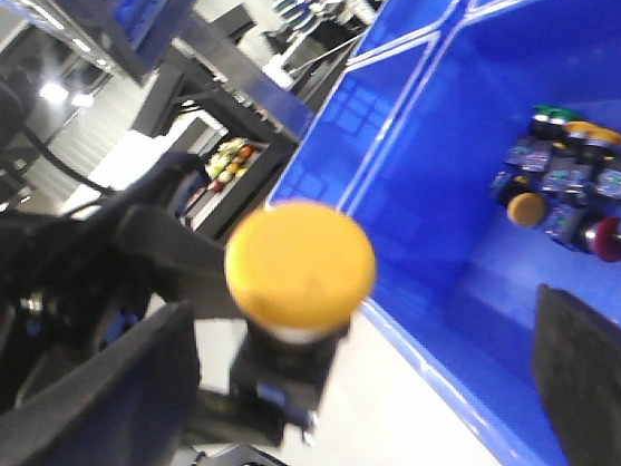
Q1. In image coordinates, must the yellow button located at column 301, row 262 move up or down to reach the blue crate located at column 605, row 37?
(A) down (B) up
A1. B

Q2. does moving the yellow button to the blue crate located at column 605, row 37 mean bringing it closer to the camera or farther from the camera?
(A) farther (B) closer
A2. A

Q3. Would moving the gripper left take it away from the blue crate located at column 605, row 37?
(A) Yes (B) No
A3. A

Q4. Across the image, toward the yellow button, which way does the blue crate located at column 605, row 37 need to go? Left or right?
(A) left (B) right
A4. A

